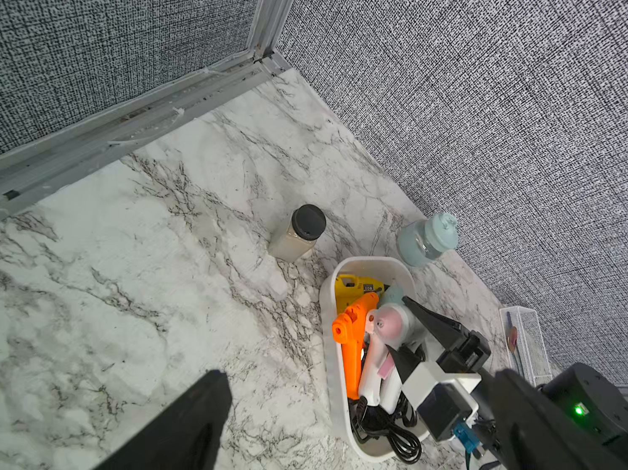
Does the white storage box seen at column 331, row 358 appear on the right-hand side relative to the gripper?
no

fingertips to the pale teal bottle, forward component along the tool axis only? Roughly is fine.
385 millimetres ahead.

Tell me whether the pale teal bottle is left or right of the end effector.
Right, no doubt.

What's the lateral misalignment of the black lid relative to the jaws? Roughly is fine.
Something like 71 millimetres left.

The pink nozzle within 170 millimetres of the fingers' ends?
no

How far in front of the end effector tip, along its axis, is the white storage box? Roughly is fine.
199 millimetres or so.

